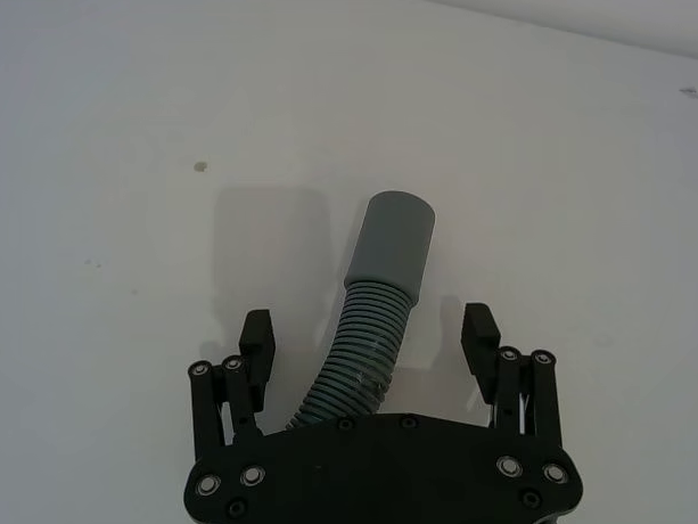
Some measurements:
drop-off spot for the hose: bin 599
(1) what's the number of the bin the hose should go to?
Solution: the hose should go to bin 599.
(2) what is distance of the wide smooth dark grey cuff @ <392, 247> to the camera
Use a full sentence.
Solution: The camera's distance to the wide smooth dark grey cuff @ <392, 247> comes out to 158 mm.
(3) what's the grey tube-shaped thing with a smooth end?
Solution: a flexible hose
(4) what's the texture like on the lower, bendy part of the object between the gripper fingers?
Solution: it's ribbed, with ridges running around it all the way along.
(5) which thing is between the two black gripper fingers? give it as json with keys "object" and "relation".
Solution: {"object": "grey hose", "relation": "between the gripper fingers"}
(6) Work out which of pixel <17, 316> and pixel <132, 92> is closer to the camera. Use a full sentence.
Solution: Of pixel <17, 316> and pixel <132, 92>, nearest the camera position is pixel <17, 316>.
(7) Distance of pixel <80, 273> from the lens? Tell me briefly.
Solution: The camera's distance to pixel <80, 273> comes out to 177 mm.
